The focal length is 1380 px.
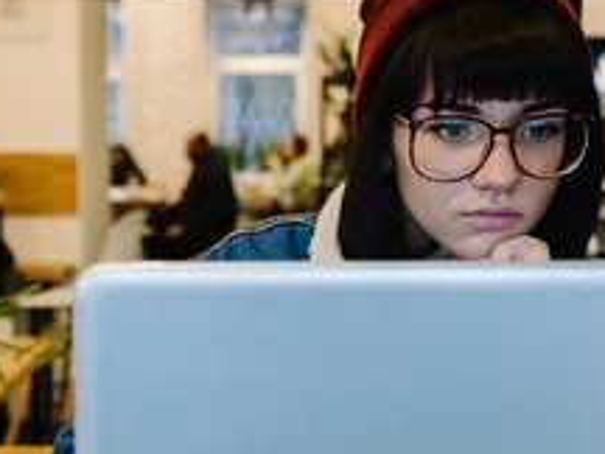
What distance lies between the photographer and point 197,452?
2.62ft

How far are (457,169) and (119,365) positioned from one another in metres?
0.56

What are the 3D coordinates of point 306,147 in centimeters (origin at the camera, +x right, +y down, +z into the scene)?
(3, -50, 867)

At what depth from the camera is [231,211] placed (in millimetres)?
6391

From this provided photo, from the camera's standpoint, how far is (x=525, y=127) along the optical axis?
1271 millimetres

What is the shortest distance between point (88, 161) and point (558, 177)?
213 inches

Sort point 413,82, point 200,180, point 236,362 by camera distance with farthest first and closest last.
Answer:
point 200,180
point 413,82
point 236,362

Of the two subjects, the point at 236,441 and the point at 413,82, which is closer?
the point at 236,441

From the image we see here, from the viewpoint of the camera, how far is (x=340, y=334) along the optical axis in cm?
80

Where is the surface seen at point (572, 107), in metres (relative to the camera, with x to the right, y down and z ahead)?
(0.25, -0.11, 1.28)

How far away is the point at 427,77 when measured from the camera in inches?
50.9

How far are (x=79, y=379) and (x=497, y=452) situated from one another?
25 centimetres

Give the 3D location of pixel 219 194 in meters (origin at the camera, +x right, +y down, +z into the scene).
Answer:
(-0.38, -0.15, 6.34)

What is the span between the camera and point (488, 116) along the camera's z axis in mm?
1272

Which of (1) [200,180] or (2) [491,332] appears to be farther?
(1) [200,180]

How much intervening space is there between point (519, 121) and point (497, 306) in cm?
50

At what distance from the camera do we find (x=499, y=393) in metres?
0.80

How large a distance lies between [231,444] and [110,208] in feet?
22.4

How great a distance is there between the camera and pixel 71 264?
20.9 ft

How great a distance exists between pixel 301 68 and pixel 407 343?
9.50 metres

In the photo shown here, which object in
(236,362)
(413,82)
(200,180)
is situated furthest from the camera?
(200,180)

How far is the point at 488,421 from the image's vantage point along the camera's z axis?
799 millimetres
